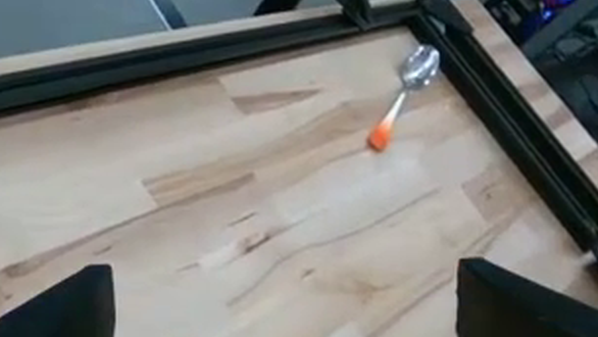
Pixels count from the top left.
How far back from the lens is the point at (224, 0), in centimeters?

227.4 cm

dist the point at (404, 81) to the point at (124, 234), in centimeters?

39.2 cm

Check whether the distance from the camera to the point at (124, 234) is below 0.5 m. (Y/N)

Y

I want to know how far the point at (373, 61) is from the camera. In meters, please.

0.684 m

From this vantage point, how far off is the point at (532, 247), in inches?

25.6 in

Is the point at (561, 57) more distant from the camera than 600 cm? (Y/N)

N

